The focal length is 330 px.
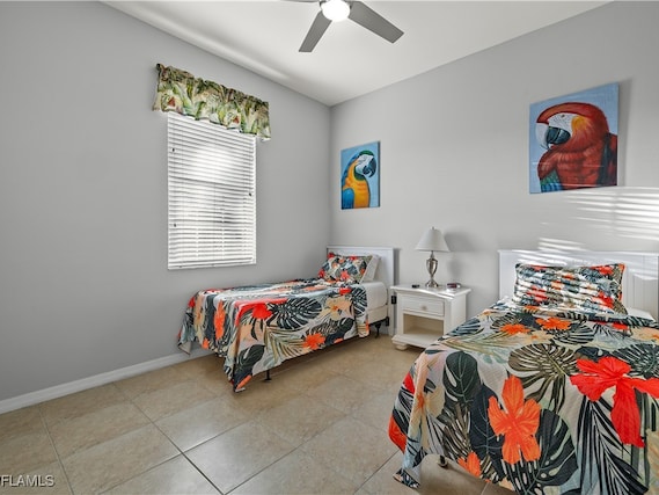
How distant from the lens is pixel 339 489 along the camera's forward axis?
4.81ft

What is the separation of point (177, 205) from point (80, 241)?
2.57 feet

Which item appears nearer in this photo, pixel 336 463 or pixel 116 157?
pixel 336 463

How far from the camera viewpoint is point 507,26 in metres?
2.71

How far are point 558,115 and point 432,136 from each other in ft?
3.76

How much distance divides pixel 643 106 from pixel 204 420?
3740 mm

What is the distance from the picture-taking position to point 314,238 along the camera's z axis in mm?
4277

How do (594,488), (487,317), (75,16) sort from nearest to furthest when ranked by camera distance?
(594,488), (487,317), (75,16)

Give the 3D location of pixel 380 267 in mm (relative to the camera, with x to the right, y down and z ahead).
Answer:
(612, 234, 3841)

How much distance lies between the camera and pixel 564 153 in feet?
8.53

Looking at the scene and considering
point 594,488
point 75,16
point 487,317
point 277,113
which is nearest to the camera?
point 594,488

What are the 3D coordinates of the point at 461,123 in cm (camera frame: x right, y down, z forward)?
(133, -125, 321)

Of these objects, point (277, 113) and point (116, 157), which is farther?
point (277, 113)

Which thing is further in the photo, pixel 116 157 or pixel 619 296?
pixel 116 157

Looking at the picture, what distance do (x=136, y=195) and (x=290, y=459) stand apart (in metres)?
2.34

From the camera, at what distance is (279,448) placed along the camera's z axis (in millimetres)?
1773

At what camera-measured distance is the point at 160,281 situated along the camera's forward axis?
2943 millimetres

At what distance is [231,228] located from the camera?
3450 mm

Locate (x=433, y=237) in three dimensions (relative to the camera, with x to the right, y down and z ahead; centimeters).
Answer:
(103, -10, 316)

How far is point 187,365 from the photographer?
2965 mm

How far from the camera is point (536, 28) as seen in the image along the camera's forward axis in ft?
8.96

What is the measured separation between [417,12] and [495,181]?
1.58 meters

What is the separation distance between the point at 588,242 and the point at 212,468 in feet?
9.87
